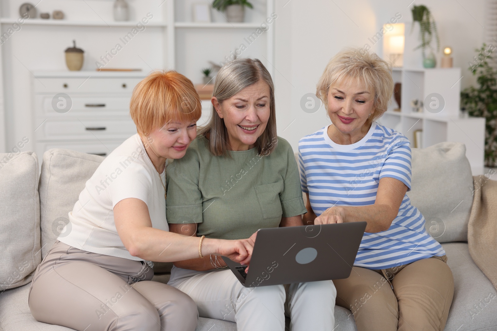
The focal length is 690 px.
the sofa cushion seen at (62, 189)-the table lamp seen at (396, 49) closer to camera: The sofa cushion.
deeper object, the decorative vase seen at (74, 57) vs the laptop seen at (301, 254): The decorative vase.
camera depth of the blue and white striped t-shirt seen at (361, 189): 234 cm.
the point at (205, 226) z-depth: 226 cm.
